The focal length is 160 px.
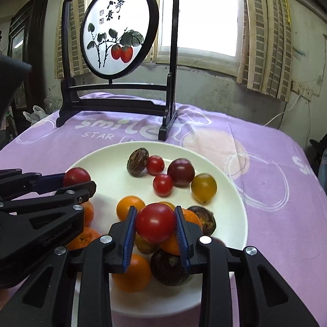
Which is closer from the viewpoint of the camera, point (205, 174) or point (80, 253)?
point (80, 253)

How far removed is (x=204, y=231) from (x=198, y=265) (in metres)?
0.097

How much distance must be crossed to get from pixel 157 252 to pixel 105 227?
75 millimetres

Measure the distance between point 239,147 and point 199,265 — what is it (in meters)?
0.312

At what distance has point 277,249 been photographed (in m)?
0.148

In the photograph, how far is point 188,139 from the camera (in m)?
0.345

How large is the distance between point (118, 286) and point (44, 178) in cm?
12.6

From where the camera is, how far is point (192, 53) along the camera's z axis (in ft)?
2.544

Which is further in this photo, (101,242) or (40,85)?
(40,85)

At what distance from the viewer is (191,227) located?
0.311 feet

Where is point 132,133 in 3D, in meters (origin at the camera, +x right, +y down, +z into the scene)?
(-0.070, -0.070, 0.348)

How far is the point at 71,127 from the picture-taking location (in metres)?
0.374

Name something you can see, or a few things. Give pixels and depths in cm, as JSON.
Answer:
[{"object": "dark wooden stand", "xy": [117, 106], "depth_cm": 40.3}, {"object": "white plate", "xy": [230, 208], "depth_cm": 19.0}]

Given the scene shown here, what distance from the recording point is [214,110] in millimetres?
940

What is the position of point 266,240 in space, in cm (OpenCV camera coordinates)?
(14.6, 10.4, 16.1)

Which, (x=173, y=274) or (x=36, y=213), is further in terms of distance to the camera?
(x=173, y=274)

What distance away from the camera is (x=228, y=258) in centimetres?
6.7

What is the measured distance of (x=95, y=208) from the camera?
0.188 meters
